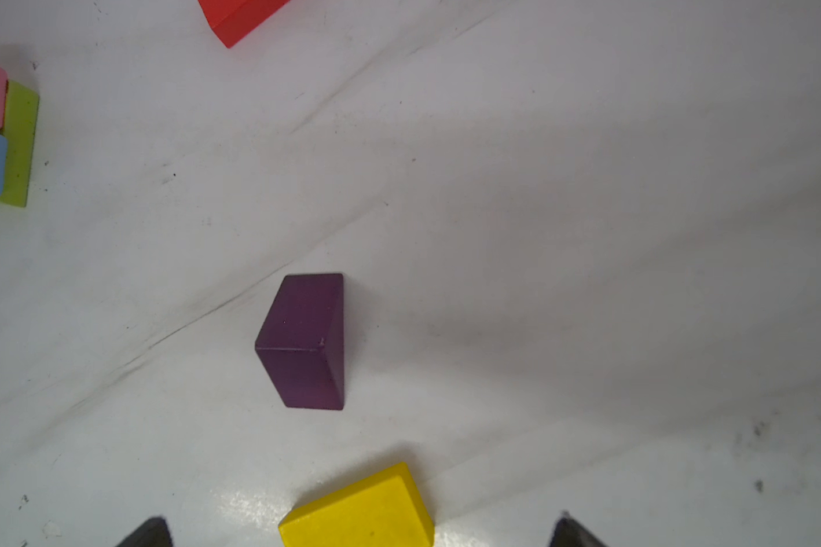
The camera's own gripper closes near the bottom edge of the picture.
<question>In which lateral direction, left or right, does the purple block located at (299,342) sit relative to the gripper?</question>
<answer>left</answer>
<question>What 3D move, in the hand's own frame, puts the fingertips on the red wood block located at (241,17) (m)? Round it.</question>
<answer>0.05 left; 0.12 up; 0.15 forward</answer>
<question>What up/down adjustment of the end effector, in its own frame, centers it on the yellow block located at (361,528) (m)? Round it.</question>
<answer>0.06 down</answer>
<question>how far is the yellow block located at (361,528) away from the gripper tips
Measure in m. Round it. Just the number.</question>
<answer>0.07</answer>
